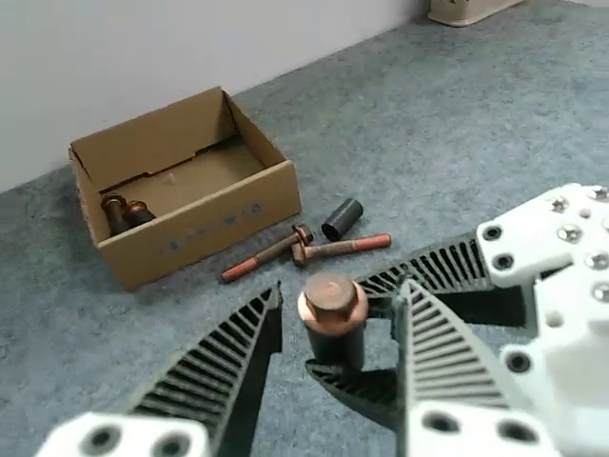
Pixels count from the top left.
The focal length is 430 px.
Input: Estimate the camera's range to the dark sleeve at (335, 351).
Output: 5.3 inches
Input: The spot at (147, 300) or the spot at (58, 81), farther from camera?
Output: The spot at (58, 81)
Input: distance camera the copper bolt at (328, 303)
Output: 4.8 inches
Input: How far is the spot at (587, 260) from me, looking through this camera?
Output: 4.2 inches
Input: Report the depth value at the spot at (204, 275).
Output: 12.9 inches
Input: Depth reading at the spot at (255, 370)?
Output: 4.1 inches
